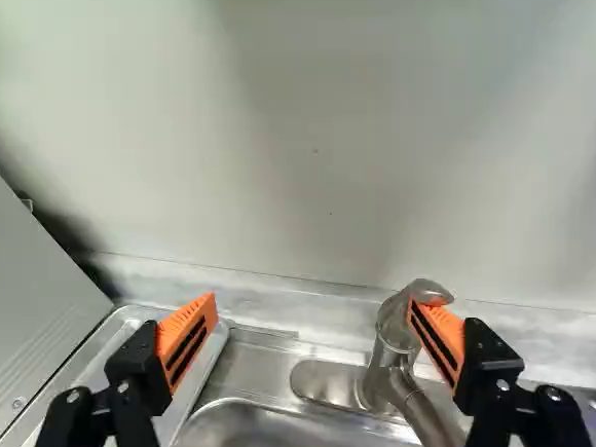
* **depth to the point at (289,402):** 32.9 cm
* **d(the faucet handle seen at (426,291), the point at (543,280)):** 25.1 cm
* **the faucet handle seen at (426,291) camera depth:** 15.9 cm
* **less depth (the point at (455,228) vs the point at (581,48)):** the point at (581,48)
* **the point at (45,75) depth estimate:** 28.7 cm
